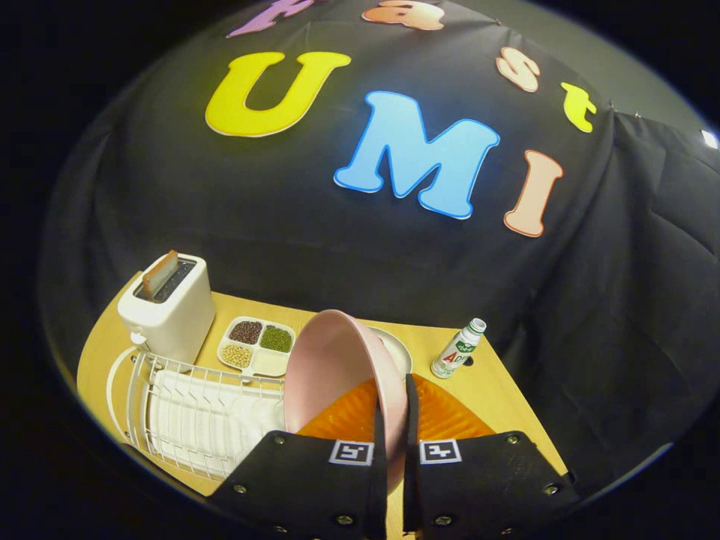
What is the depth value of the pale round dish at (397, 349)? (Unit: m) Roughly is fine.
0.58 metres.
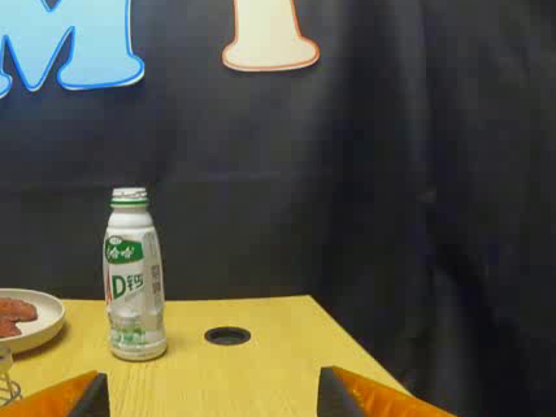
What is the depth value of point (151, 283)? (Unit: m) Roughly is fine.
0.39 metres.
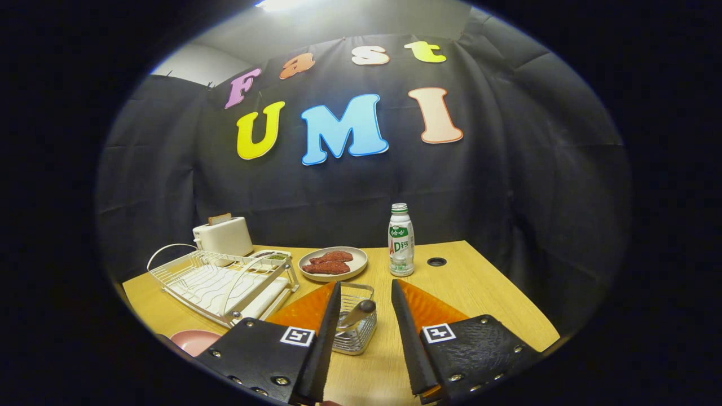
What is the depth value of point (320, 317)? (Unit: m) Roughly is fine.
0.09 metres.
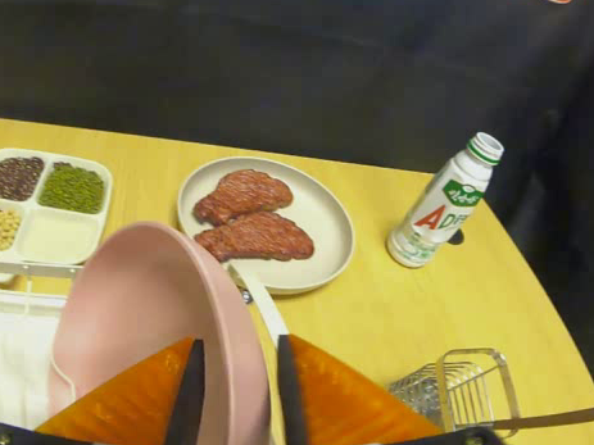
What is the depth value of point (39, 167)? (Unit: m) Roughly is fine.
0.41 metres.
